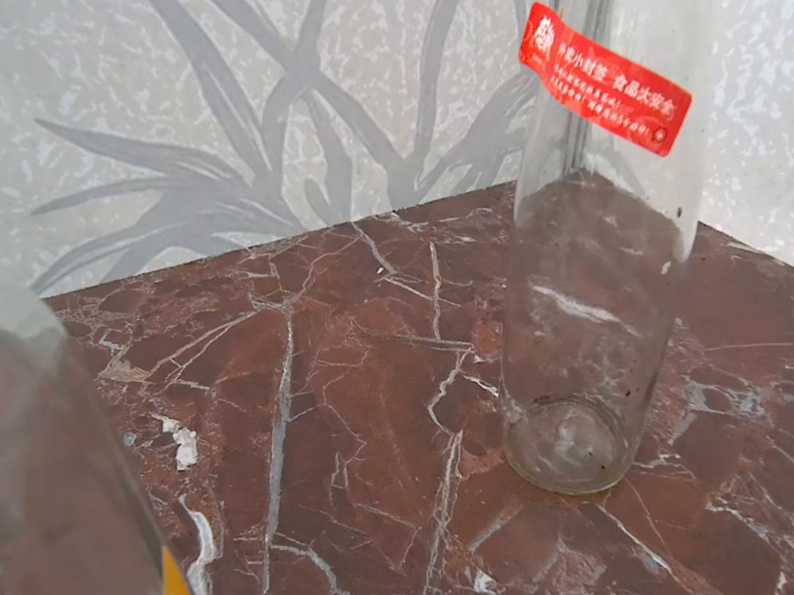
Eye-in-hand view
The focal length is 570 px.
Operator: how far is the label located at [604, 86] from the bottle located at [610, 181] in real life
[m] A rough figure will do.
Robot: ~0.03 m
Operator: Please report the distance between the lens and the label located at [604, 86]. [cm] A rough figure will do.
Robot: 19 cm or so.
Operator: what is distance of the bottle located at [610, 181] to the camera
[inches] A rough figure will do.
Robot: Approximately 8 in.
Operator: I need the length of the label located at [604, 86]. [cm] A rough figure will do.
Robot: I'd guess 7 cm.
